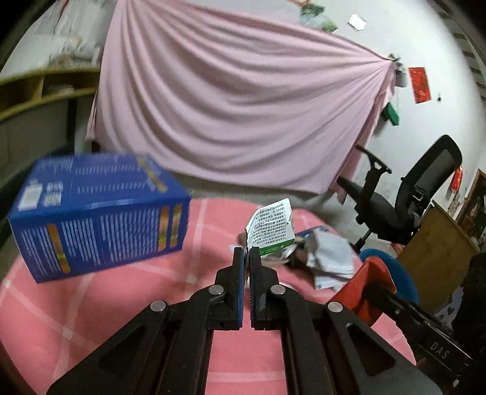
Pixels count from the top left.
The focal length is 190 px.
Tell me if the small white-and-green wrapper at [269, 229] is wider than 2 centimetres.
Yep
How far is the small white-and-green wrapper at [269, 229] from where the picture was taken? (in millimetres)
Close to 136 millimetres.
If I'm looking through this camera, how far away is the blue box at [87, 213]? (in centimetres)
It's 11.9 centimetres away.
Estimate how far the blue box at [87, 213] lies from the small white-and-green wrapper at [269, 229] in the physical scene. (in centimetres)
Somewhere around 15.6 centimetres.
